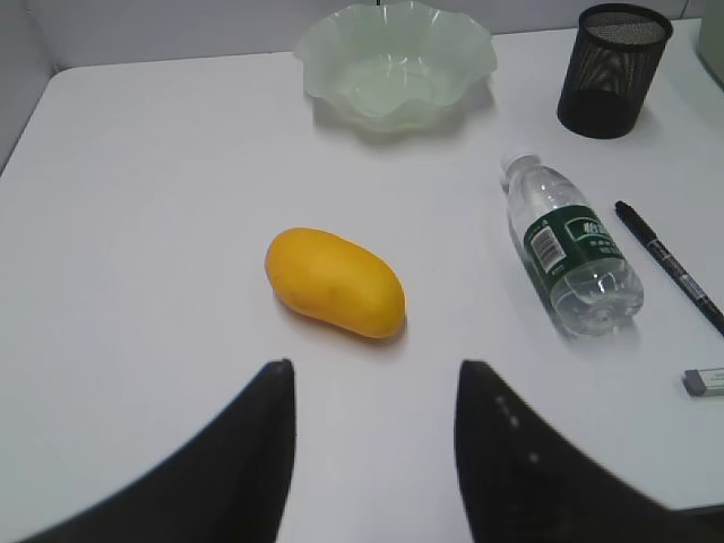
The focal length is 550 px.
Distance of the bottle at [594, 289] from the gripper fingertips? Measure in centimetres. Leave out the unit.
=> 30.3
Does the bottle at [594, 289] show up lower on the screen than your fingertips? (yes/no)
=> no
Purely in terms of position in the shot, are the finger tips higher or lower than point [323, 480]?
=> higher
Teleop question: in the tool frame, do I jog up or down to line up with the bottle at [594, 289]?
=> down
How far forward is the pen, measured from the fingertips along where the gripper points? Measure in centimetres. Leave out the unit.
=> 35.2
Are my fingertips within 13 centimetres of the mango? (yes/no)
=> no
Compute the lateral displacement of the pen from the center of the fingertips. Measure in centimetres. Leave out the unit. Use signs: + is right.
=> 22.5
